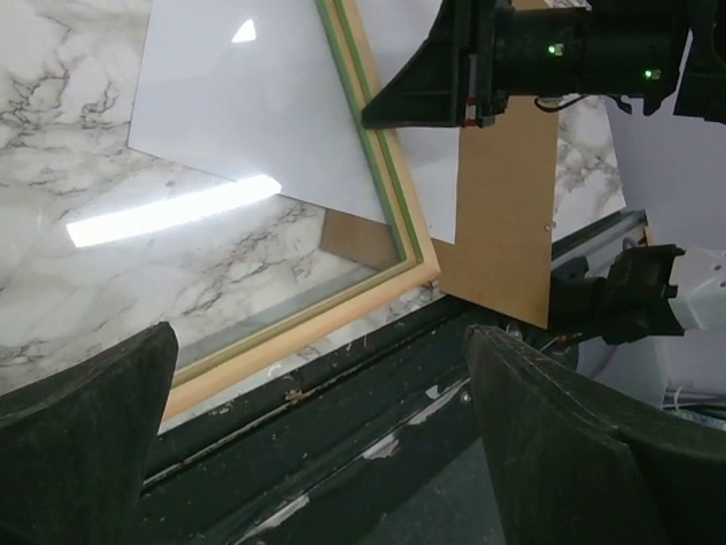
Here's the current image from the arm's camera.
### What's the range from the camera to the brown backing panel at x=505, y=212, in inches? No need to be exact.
22 inches

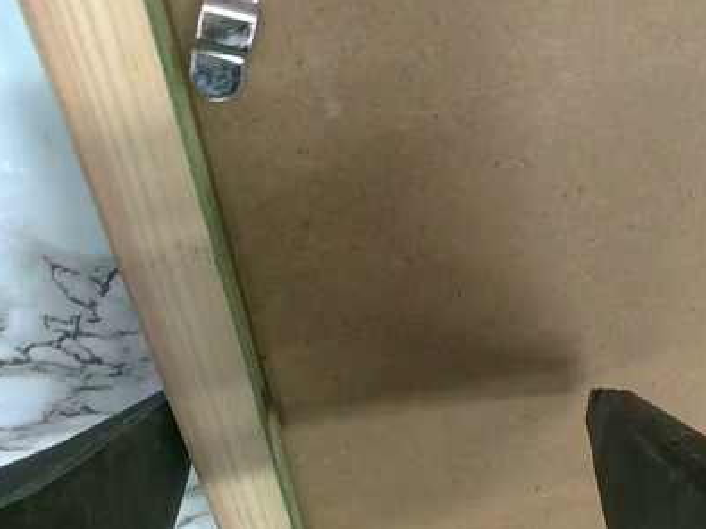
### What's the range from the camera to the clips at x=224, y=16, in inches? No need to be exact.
5 inches

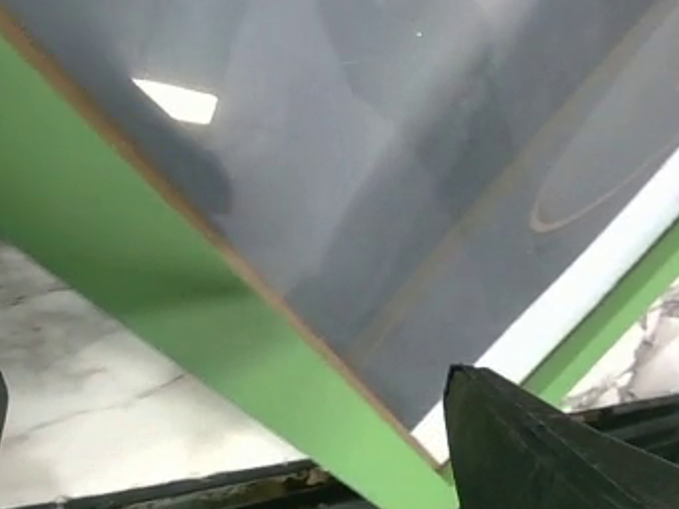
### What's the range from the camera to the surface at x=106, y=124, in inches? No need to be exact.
5 inches

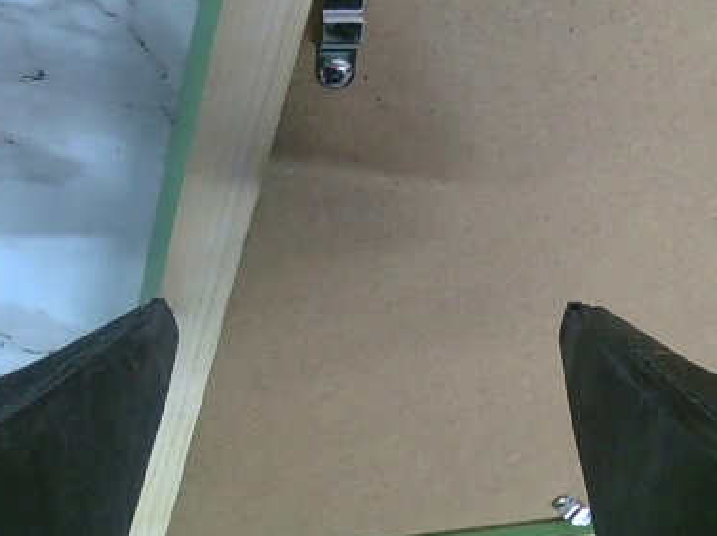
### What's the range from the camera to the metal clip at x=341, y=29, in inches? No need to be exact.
6 inches

